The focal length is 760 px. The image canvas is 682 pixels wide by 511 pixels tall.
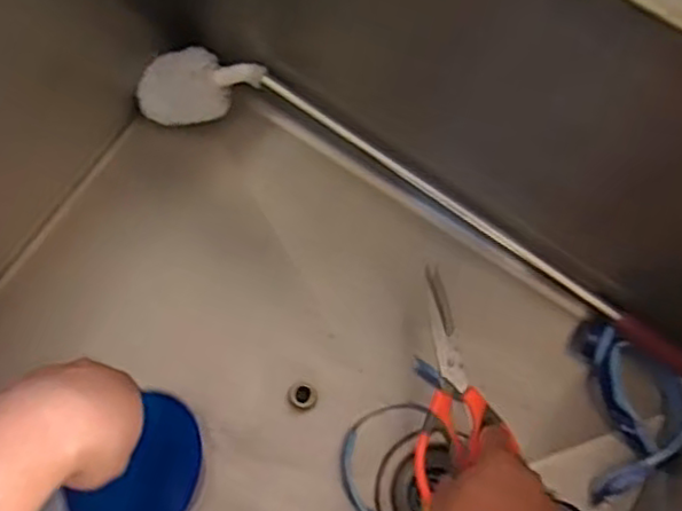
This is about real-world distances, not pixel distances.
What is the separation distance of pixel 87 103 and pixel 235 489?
0.376 meters

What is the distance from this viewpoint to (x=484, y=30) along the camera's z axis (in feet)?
2.811

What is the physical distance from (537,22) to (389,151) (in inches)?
8.54

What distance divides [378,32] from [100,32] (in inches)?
13.00

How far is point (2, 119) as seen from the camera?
2.016 ft

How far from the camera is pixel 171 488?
63.3 cm

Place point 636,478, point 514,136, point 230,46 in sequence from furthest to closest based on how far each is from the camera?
point 514,136, point 230,46, point 636,478

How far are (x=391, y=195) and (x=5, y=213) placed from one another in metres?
0.356

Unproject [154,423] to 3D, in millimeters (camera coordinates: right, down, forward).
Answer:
(-155, 139, 629)

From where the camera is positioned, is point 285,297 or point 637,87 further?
point 637,87

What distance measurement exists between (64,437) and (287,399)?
34.0 cm

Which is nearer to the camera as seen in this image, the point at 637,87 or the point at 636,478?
the point at 636,478

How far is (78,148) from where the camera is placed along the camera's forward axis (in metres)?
0.715

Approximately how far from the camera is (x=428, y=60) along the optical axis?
0.877 metres

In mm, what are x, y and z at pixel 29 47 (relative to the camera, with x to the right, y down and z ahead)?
(-247, -165, 597)

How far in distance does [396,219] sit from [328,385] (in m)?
0.173

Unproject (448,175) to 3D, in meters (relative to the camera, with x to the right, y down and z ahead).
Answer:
(0.128, -0.095, 0.911)

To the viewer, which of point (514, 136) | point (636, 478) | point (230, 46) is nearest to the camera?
point (636, 478)

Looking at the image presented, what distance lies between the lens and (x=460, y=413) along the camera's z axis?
0.613 m

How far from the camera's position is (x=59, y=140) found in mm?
686

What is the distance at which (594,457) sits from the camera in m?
0.704

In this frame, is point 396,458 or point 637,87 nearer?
point 396,458

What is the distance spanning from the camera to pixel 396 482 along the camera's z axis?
2.264ft
